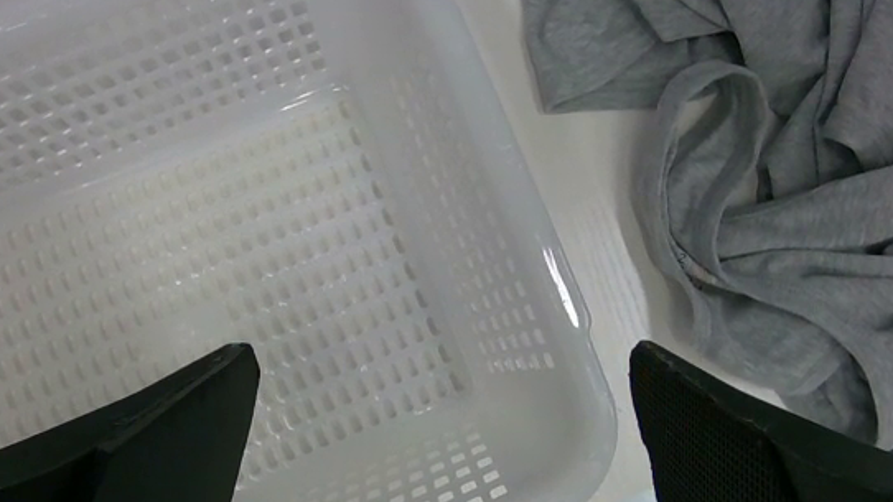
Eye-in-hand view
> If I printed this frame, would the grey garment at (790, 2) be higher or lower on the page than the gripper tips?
Higher.
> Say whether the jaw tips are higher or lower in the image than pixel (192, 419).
Higher.
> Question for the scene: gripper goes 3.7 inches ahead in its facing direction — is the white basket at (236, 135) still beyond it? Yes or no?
Yes.
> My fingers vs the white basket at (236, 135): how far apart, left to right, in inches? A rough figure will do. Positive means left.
4
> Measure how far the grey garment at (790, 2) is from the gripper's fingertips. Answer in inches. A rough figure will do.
12
